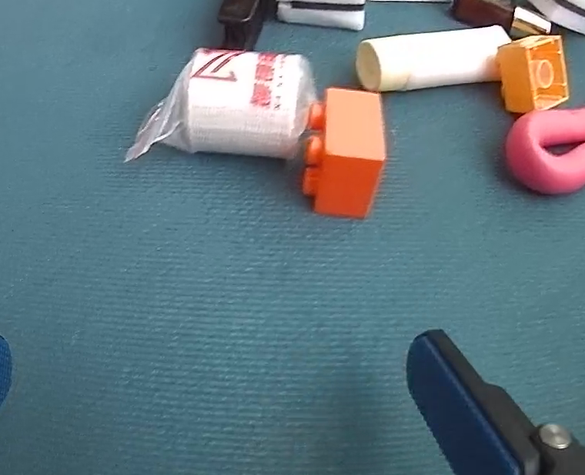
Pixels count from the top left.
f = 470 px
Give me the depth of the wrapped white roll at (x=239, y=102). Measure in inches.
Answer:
5.8 inches
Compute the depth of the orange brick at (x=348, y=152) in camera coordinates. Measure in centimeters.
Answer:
14.1 centimeters
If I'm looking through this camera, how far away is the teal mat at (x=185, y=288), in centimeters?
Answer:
14.5 centimeters
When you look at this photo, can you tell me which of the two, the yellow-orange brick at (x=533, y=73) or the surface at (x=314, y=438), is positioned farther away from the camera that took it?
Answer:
The yellow-orange brick at (x=533, y=73)
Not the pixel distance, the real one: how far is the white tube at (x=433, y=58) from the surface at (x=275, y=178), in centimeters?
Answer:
9.2 centimeters
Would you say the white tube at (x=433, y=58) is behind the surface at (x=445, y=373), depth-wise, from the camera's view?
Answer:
Yes
